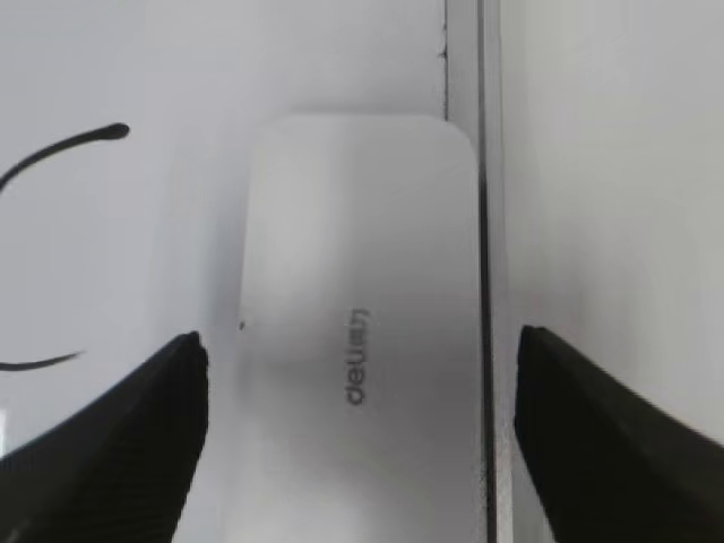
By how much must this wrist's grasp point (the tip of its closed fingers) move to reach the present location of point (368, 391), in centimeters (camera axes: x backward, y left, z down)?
(-1.6, -0.2, 0.9)

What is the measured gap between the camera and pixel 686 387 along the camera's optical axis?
170 millimetres

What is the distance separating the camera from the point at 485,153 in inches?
7.05

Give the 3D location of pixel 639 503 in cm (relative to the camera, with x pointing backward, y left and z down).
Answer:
(-7.2, -3.5, 3.3)

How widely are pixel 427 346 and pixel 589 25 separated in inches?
5.03

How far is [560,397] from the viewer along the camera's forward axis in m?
0.097

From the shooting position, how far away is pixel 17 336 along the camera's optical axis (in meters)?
0.174

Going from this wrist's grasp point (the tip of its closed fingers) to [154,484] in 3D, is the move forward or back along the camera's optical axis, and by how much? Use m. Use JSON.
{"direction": "back", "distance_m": 0.028}

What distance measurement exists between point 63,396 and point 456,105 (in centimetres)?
15.2

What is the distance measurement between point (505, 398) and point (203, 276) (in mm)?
100

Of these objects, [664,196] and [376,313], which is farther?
[664,196]

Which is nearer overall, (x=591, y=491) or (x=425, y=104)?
(x=591, y=491)

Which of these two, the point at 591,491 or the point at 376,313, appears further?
the point at 376,313

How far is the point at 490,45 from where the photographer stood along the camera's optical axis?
0.619ft

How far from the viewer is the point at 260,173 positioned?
153mm

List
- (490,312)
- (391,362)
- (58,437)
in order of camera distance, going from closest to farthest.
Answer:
(58,437), (391,362), (490,312)

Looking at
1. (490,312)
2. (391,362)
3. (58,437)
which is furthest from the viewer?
(490,312)

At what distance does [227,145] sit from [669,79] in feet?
0.483

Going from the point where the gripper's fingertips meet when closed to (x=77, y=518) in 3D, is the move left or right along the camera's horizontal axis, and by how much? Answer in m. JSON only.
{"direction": "left", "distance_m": 0.033}

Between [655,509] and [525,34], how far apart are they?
0.162 metres

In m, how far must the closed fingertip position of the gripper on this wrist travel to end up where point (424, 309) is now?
0.028

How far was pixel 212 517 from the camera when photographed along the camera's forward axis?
16.2 centimetres

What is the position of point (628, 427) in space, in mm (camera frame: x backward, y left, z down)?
(-81, -38, 25)

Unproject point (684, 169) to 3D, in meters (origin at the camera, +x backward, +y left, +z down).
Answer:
(-0.181, -0.103, -0.026)

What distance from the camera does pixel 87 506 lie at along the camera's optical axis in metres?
0.070

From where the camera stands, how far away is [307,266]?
144 millimetres

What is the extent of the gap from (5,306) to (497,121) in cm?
16.8
